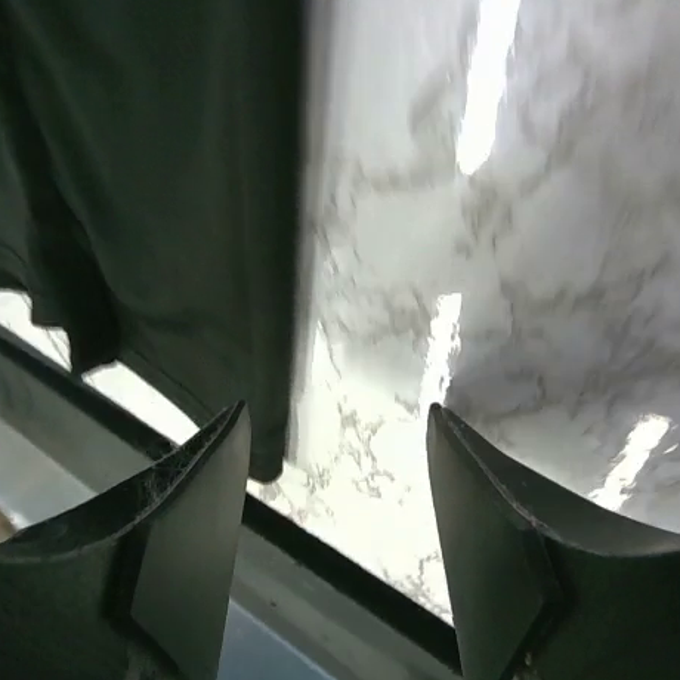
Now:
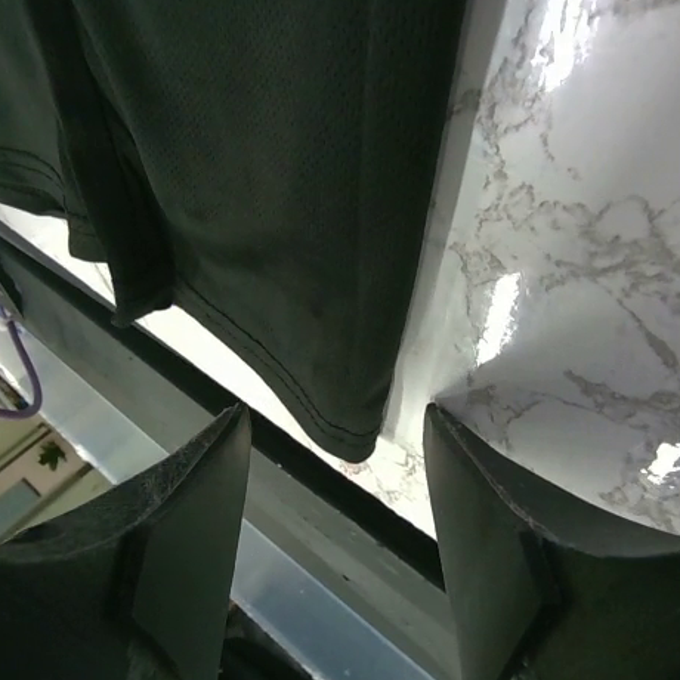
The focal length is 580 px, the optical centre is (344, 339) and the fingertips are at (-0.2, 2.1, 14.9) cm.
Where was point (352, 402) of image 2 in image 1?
[259, 433]
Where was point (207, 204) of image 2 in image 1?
[146, 287]
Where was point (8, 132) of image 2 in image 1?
out of view
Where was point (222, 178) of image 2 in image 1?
[157, 269]
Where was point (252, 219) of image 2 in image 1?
[179, 298]
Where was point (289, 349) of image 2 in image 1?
[211, 394]
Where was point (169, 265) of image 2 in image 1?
[116, 331]
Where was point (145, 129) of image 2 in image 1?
[99, 232]
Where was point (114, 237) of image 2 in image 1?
[72, 309]
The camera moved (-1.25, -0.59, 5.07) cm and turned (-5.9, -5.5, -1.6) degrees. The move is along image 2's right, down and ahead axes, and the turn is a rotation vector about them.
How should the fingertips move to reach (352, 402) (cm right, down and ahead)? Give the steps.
Match in image 1: (259, 433)
Lens distortion: small
Corrected for the turn = (259, 433) rotated by (5.9, 5.5, 1.6) degrees = (314, 370)
Shift in x = 314 − 352 = -38 px
Pixels from centre = 314 − 344 = -30 px
Depth = (focal length × move right − pixels from centre × move ahead) ÷ shift = (580 × (-1.25) − (-30) × 5.07) ÷ (-38) = (-725 − (-152.1)) ÷ (-38) = -572.9 ÷ (-38) = 15.1 cm
Right of the camera = (x − centre x) × depth ÷ focal length = (352 − 344) × 15.1 ÷ 580 = 0.2 cm
Down from the camera = (y − centre y) × depth ÷ focal length = (402 − 339) × 15.1 ÷ 580 = 1.6 cm
Offset = (right, down, depth) − fingertips = (0.2, 1.6, 15.1) − (-0.2, 2.1, 14.9) = (0.4, -0.5, 0.2) cm
Between the fingers? yes
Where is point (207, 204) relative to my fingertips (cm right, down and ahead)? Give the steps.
Match in image 1: (146, 287)
Lens distortion: small, but the shift is too small to rely on once the turn is undone
Estimated depth ≈ 14.2 cm
Right of the camera = (x − centre x) × depth ÷ focal length = (207 − 344) × 14.2 ÷ 580 = -3.4 cm
Down from the camera = (y − centre y) × depth ÷ focal length = (204 − 339) × 14.2 ÷ 580 = -3.3 cm
Offset = (right, down, depth) − fingertips = (-3.4, -3.3, 14.2) − (-0.2, 2.1, 14.9) = (-3.2, -5.4, -0.7) cm
Between the fingers? no
